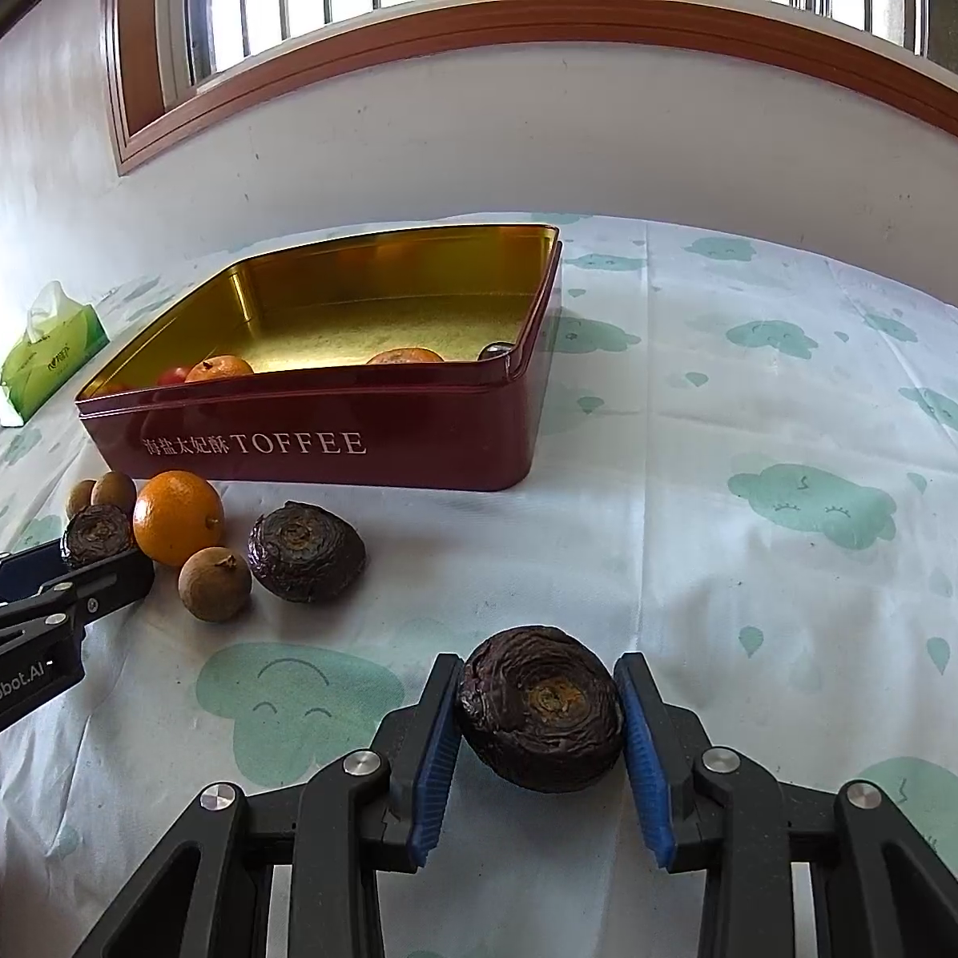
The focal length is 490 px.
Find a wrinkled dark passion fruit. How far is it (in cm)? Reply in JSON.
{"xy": [539, 710], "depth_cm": 9.8}
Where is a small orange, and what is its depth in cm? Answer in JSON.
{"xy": [179, 518], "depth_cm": 13.7}
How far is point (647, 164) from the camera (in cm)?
44.3
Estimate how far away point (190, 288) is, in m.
0.400
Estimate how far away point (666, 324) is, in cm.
26.2
